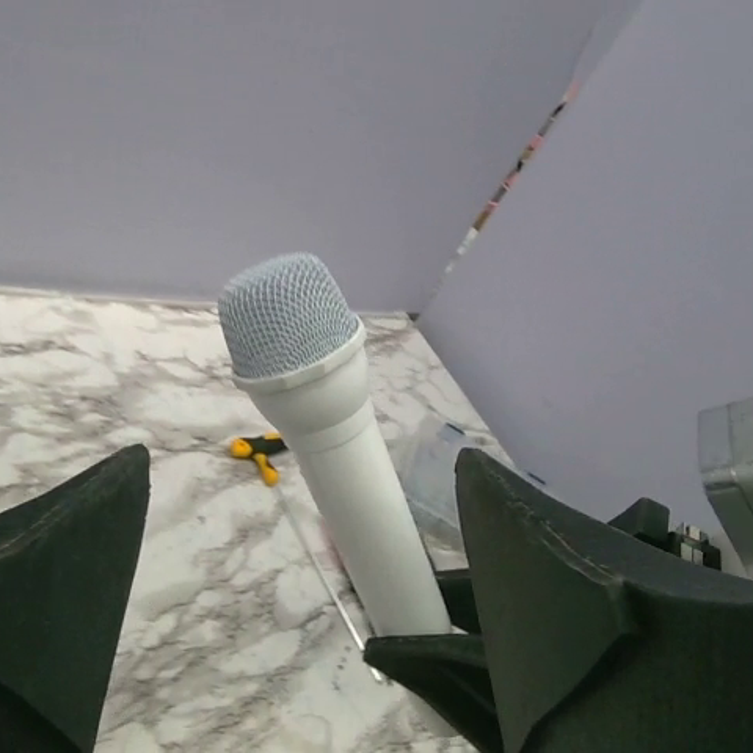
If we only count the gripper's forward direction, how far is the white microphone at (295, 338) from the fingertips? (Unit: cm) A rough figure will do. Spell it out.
six centimetres
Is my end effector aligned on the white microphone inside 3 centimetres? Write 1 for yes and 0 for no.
1
